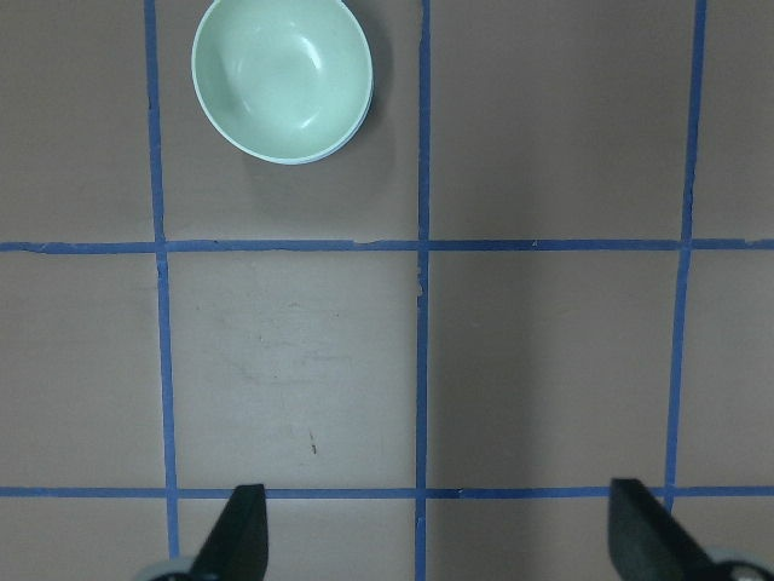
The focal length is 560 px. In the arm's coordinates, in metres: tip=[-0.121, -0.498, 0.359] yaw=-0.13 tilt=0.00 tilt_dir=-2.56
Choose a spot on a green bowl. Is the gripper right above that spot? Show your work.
Green bowl: at (281, 67)
Where the gripper would land: (405, 311)
Error right in the image ≈ -0.106 m
Error up in the image ≈ 0.217 m
Image right, in the arm's axes = (cos(yaw), sin(yaw)) = (cos(-0.13), sin(-0.13)) = (0.992, -0.130)
Image up, in the arm's axes = (-sin(yaw), cos(yaw)) = (0.130, 0.992)
Move = error right × image right + error up × image up = -0.106 × (0.992, -0.130) + 0.217 × (0.130, 0.992) = (-0.077, 0.229) m
Target = tip + move = (-0.121, -0.498) + (-0.077, 0.229) = (-0.198, -0.269) m
Distance to move = √((-0.077)² + 0.229²) = 0.242 m
Lined up (within 0.02 m)? 0.242 ≥ 0.02, so no
